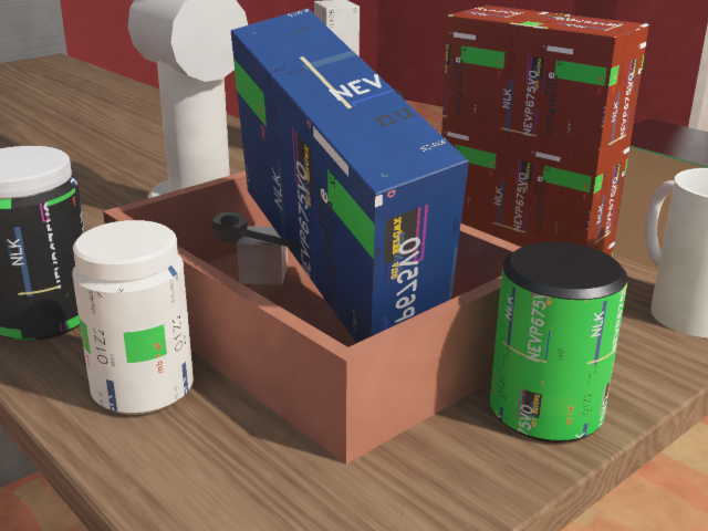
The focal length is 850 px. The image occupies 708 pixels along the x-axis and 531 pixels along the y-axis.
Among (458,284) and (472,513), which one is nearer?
(472,513)

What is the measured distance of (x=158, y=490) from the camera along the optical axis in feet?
1.649

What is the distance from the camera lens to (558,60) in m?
0.694

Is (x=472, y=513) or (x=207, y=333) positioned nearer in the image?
(x=472, y=513)

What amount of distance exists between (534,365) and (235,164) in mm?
582

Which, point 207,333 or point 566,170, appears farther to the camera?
point 566,170

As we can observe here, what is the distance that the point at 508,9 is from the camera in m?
0.765

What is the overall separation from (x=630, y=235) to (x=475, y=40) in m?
1.906

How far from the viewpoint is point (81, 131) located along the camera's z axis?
3.722 ft

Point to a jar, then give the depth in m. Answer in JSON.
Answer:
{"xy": [23, 239], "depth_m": 0.610}

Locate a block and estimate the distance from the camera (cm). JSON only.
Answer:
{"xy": [261, 259], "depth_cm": 72.4}

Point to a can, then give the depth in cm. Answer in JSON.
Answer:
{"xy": [556, 340], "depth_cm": 51.4}

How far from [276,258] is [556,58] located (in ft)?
0.920

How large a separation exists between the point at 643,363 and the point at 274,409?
0.272 metres

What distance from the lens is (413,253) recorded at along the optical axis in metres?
0.531

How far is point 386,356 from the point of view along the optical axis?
0.518 meters

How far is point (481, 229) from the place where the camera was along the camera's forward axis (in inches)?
31.44

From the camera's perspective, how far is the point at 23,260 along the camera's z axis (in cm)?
61.6

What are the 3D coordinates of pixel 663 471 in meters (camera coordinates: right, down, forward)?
(0.664, 0.444, 1.875)

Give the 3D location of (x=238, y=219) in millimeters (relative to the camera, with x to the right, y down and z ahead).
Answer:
(-100, -39, 731)
